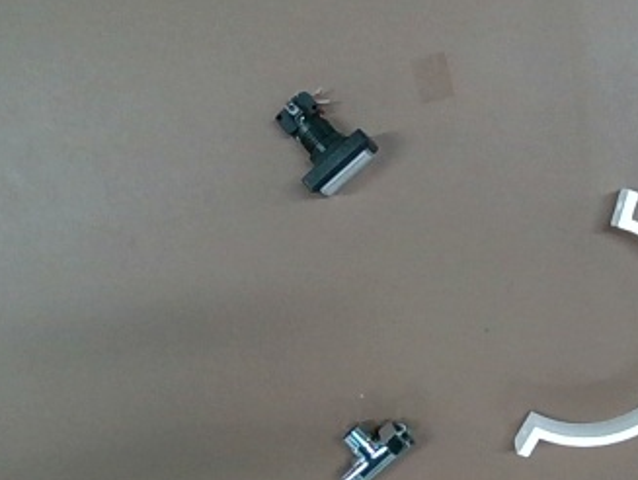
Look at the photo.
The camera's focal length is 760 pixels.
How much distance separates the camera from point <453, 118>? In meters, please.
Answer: 0.507
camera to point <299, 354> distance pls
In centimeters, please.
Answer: 54.1
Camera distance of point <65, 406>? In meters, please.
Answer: 0.574
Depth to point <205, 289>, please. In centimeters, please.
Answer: 54.7
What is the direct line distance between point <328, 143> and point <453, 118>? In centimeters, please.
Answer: 8.6
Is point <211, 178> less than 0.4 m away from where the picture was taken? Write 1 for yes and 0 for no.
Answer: 0
